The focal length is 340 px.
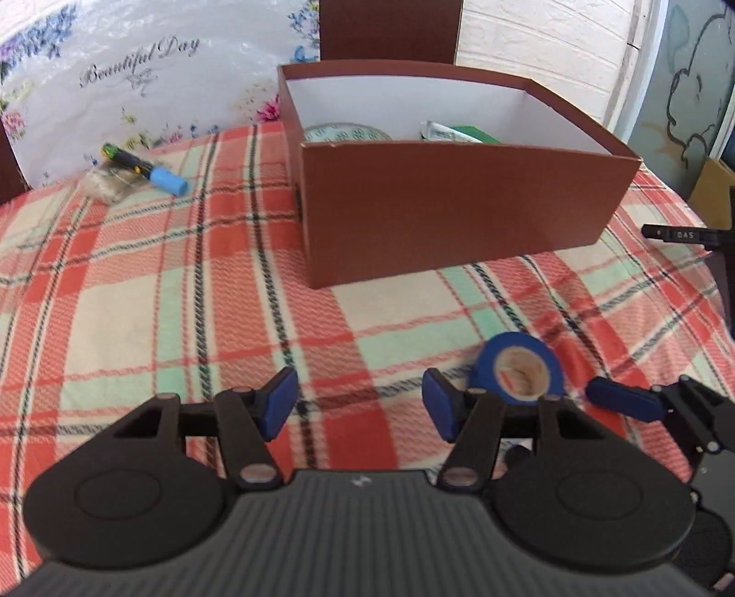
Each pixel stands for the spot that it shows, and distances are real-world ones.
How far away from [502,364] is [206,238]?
8.92 inches

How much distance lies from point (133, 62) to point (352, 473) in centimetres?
47.8

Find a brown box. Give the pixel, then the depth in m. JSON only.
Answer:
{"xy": [460, 198], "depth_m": 0.189}

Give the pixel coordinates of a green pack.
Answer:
(455, 133)

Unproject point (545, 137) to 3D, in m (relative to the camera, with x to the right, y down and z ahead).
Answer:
(0.206, -0.174, 0.308)

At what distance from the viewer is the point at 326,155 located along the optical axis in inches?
5.88

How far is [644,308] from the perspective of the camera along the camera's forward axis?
226 millimetres

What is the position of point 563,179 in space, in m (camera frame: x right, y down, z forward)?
(0.140, -0.079, 0.194)

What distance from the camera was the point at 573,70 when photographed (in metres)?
0.47

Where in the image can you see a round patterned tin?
(344, 135)

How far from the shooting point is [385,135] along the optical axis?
0.935 feet

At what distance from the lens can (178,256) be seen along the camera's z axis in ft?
0.76

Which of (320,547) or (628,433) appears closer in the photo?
(320,547)

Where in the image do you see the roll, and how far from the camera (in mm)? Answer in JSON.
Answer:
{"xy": [519, 374], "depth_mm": 186}

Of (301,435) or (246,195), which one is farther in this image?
(246,195)

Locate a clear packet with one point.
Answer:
(109, 183)

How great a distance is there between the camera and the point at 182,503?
1.86 inches

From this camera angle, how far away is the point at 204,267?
22.6 centimetres

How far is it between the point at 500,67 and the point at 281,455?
624 mm

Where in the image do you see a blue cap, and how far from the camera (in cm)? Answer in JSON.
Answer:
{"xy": [169, 181], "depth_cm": 27.6}

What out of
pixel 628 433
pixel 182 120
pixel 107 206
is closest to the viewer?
pixel 628 433

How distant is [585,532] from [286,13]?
48.7 cm

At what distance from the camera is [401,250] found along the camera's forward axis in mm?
215
